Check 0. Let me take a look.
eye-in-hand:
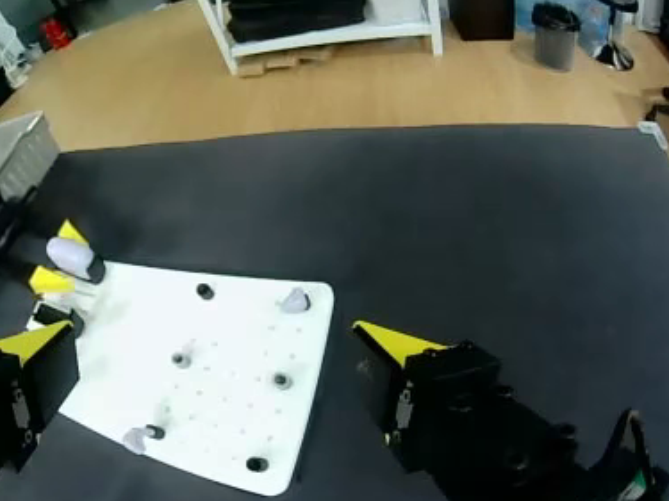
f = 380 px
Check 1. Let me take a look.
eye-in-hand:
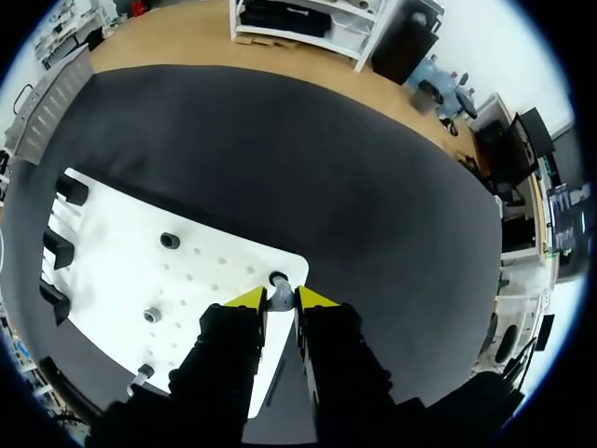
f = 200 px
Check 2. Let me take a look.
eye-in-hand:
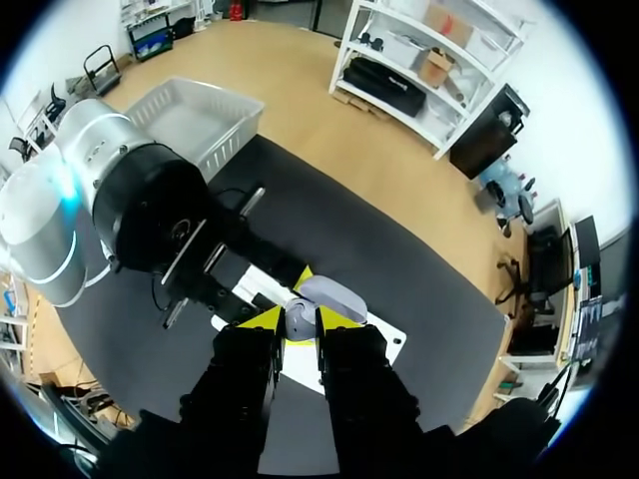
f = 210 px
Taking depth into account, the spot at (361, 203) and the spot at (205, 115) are 17.2 inches apart.
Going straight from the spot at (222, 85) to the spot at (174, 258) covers 82.3 inches.
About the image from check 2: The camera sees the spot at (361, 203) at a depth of 15.8 inches.
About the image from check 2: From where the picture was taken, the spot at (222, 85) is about 59.3 inches away.
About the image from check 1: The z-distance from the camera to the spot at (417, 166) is 7.2 inches.
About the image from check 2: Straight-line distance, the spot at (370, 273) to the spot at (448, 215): 57.2 inches.
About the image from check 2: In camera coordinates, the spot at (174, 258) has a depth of 4.7 inches.
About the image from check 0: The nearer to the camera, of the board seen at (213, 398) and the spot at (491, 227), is the board seen at (213, 398).
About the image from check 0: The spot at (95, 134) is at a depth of 73.0 inches.
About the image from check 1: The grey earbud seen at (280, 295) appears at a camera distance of 4.0 inches.
